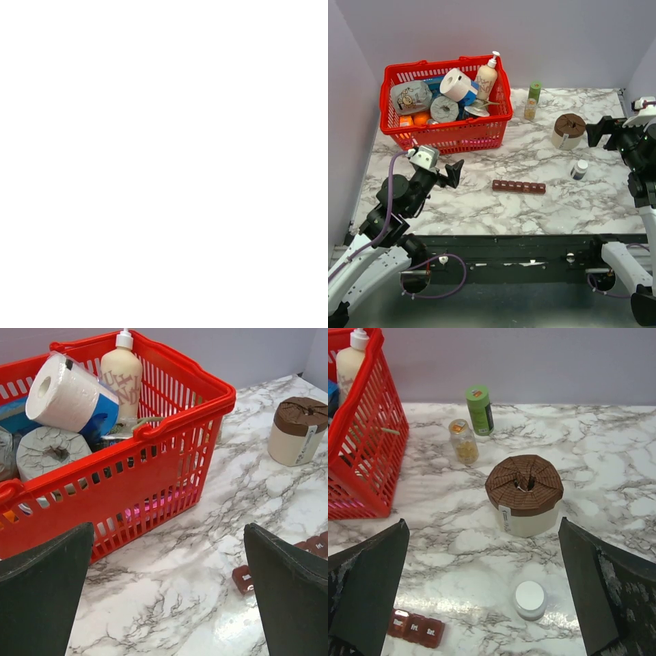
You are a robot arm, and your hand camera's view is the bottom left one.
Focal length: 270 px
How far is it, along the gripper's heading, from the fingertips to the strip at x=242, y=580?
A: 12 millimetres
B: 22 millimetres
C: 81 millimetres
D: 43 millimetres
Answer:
C
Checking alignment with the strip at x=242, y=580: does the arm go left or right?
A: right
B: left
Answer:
A
